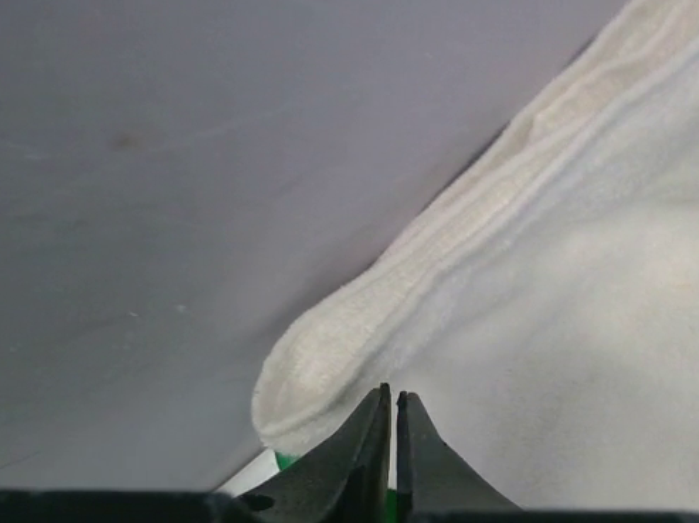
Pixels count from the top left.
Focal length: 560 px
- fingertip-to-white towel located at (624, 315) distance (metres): 0.09
